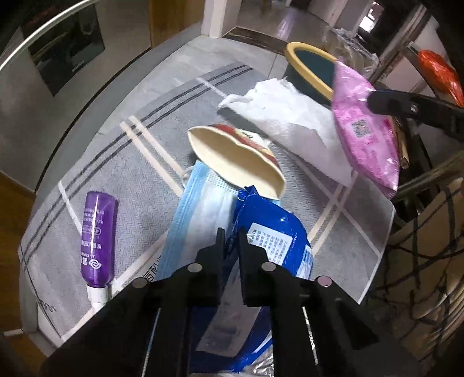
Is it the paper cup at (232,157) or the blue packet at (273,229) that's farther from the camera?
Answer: When the paper cup at (232,157) and the blue packet at (273,229) are compared by camera distance, the farther is the paper cup.
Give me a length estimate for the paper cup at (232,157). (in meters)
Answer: The span of the paper cup at (232,157) along its longest direction is 0.105 m.
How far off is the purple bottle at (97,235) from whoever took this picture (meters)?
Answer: The purple bottle at (97,235) lies at roughly 0.124 m from the camera.
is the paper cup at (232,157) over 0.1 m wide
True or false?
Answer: False.
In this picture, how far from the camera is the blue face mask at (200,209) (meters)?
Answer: The range from the camera to the blue face mask at (200,209) is 0.145 m.
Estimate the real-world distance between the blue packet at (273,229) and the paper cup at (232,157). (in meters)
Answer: The actual distance between the blue packet at (273,229) and the paper cup at (232,157) is close to 0.073 m.
